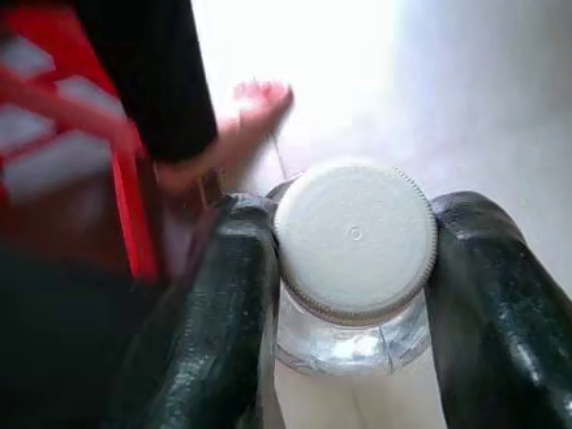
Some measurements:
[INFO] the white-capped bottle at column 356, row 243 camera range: 8.7 centimetres.
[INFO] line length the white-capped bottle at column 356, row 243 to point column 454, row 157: 66.5 centimetres.
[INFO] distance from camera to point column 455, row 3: 77.6 centimetres.
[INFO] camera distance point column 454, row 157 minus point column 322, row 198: 62.1 centimetres.
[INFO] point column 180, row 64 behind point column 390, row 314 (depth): 42.0 centimetres.
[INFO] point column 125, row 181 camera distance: 62.8 centimetres.
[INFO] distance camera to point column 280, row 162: 77.4 centimetres.
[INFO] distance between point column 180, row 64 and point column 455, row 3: 48.3 centimetres.
